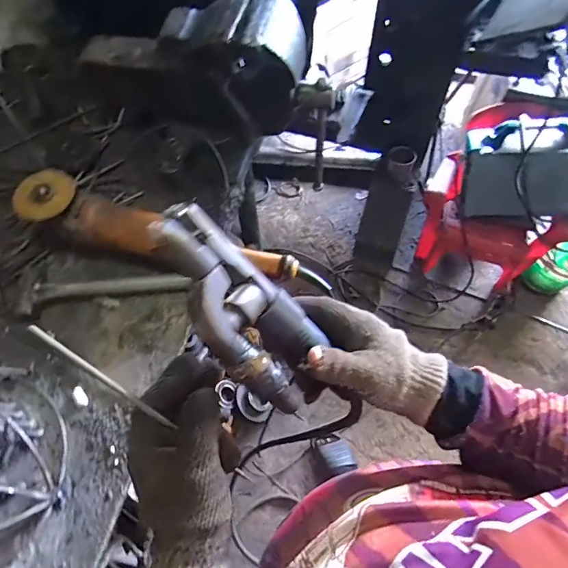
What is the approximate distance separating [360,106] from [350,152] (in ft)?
1.425

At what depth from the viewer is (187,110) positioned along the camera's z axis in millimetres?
604

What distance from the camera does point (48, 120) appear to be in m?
0.729

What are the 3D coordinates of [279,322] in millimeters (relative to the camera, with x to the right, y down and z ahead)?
(-4, 31, 339)

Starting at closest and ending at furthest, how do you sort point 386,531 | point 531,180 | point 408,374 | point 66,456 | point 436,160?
point 386,531 < point 408,374 < point 66,456 < point 531,180 < point 436,160

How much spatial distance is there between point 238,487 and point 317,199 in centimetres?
110.7

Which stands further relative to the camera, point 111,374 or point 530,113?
point 530,113

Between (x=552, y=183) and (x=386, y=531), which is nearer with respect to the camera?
(x=386, y=531)

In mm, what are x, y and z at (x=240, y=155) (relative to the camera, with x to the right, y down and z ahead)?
(-66, -197, 641)

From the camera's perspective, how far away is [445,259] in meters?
1.499

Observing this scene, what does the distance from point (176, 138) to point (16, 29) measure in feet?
3.305

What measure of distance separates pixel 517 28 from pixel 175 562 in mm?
1079

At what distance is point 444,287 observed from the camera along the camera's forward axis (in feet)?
5.042

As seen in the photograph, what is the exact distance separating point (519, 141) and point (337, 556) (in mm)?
1270

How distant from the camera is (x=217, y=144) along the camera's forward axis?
0.633 metres

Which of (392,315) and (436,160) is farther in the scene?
(436,160)

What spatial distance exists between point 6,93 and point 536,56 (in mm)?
1100

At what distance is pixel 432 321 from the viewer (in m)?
1.503

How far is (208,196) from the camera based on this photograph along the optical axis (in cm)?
70.3

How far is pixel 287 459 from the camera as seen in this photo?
128.3 centimetres

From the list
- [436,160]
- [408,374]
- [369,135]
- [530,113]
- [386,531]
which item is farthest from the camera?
[436,160]

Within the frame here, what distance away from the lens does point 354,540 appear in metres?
0.308

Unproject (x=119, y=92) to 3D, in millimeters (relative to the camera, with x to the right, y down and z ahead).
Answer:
(-283, -331, 722)
